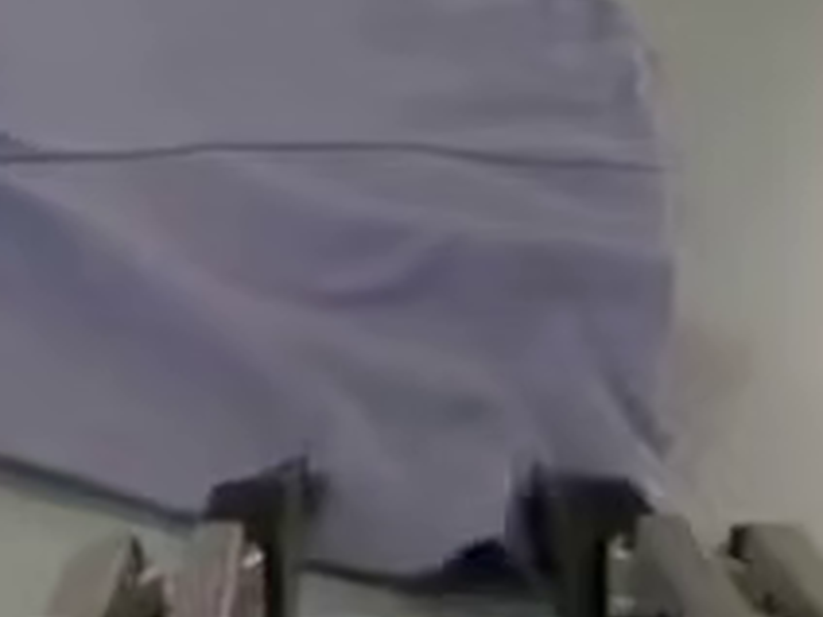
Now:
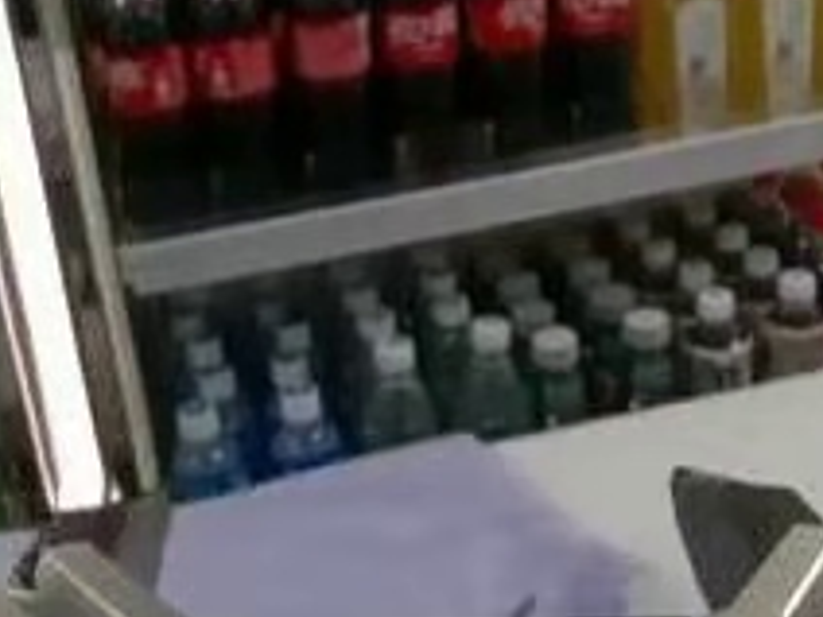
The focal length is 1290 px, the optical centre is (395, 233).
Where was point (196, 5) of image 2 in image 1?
out of view
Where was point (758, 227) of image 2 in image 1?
out of view
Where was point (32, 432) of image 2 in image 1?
out of view
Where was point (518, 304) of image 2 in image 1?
out of view
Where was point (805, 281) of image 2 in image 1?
out of view
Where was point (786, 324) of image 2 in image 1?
out of view
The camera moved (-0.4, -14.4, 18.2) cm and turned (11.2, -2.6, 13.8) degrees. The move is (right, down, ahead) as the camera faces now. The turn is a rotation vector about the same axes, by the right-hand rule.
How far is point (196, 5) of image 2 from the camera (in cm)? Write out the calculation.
Match in image 1: out of view, so can't triangulate
Depth by eye ≈ 95.2 cm
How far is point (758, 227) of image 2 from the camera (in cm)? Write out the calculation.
Match in image 1: out of view, so can't triangulate
Depth by eye ≈ 122.2 cm
